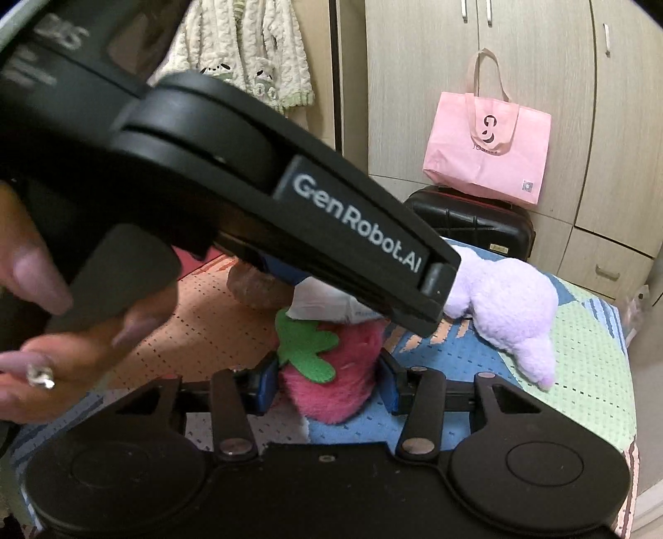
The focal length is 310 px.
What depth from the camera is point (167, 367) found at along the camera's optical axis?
0.559 ft

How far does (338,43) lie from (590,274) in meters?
1.020

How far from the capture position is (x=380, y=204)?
6.5 centimetres

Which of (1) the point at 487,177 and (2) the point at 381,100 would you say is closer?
(1) the point at 487,177

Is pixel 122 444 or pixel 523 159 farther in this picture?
pixel 523 159

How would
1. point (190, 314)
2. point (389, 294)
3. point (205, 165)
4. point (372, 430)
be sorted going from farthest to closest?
point (190, 314)
point (372, 430)
point (389, 294)
point (205, 165)

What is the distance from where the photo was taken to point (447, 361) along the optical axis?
16.9 centimetres

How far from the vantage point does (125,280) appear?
68 mm

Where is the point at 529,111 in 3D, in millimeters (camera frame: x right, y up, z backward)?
(523, 451, -567)

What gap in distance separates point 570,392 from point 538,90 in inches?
33.76

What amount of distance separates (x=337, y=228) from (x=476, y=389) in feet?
0.208

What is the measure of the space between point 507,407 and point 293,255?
0.241 feet

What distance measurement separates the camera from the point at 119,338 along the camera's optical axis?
7.4cm

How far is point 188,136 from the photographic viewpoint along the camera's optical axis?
4.4 cm

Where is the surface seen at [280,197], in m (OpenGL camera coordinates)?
(-0.008, 0.017, -0.055)

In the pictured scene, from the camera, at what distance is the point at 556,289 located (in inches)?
8.82

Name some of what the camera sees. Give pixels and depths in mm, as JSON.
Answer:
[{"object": "pink strawberry plush", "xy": [331, 373], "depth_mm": 128}]

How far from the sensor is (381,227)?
0.227 ft
